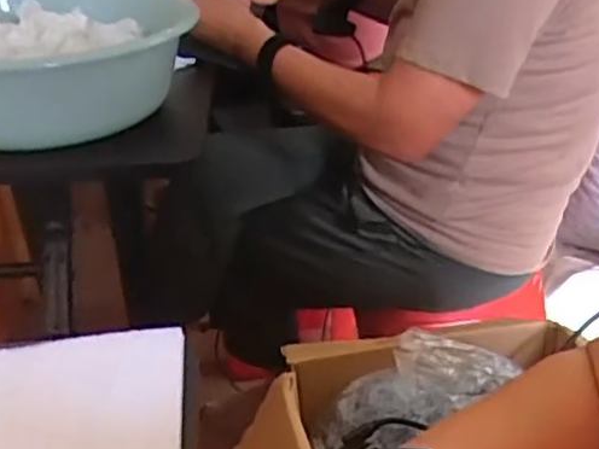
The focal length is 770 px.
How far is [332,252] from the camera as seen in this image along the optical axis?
40.02 inches

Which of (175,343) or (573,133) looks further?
(573,133)

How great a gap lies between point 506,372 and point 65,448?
1.440ft

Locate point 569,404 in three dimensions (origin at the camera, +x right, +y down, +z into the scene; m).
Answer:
(0.121, 0.081, 0.336)

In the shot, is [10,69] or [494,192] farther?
[494,192]

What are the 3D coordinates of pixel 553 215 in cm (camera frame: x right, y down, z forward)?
(30.5, -1.1, 91.2)

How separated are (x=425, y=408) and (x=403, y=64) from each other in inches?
13.27

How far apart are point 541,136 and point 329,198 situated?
301 millimetres

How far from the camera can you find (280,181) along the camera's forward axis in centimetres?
107.0

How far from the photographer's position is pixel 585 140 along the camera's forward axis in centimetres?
85.8

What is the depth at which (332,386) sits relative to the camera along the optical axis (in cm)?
69.7

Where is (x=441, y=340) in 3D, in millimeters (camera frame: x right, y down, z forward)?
(124, 102, 664)

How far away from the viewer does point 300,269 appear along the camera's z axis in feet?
3.468

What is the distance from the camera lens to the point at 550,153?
0.862 meters

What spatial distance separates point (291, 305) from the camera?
1112 mm

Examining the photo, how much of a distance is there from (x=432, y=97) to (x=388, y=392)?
30.4cm

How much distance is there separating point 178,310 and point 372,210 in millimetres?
338

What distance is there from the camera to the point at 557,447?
31.6 cm

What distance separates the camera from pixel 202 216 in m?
1.063

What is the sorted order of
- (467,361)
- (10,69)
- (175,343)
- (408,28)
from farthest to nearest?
(408,28) → (467,361) → (10,69) → (175,343)

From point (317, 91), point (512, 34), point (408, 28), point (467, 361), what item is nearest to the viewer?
point (467, 361)

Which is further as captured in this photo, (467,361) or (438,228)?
(438,228)

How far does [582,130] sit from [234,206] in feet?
1.535
